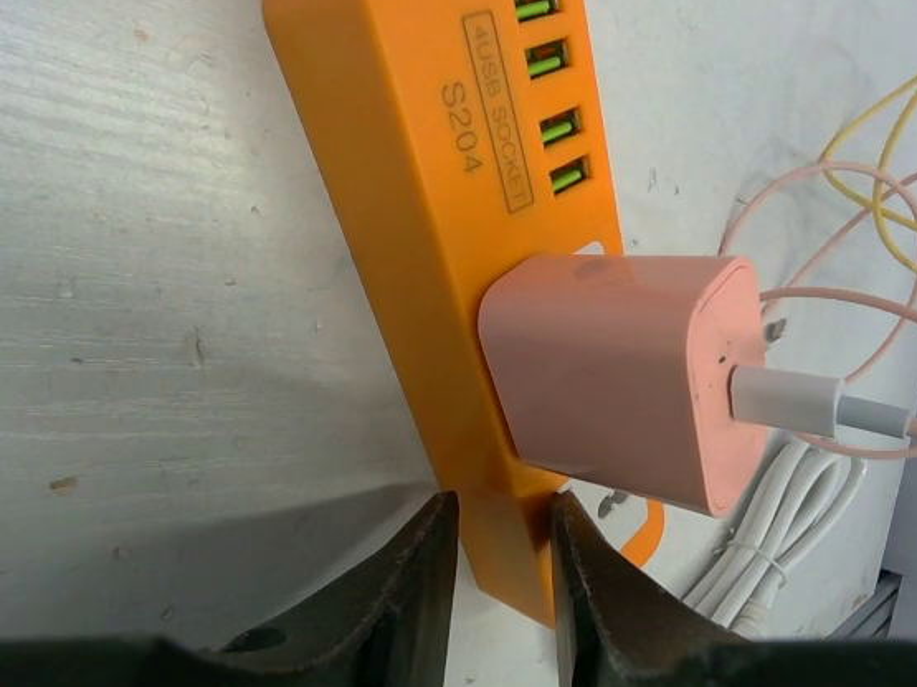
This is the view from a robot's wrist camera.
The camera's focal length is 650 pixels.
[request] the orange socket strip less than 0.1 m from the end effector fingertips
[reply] yes
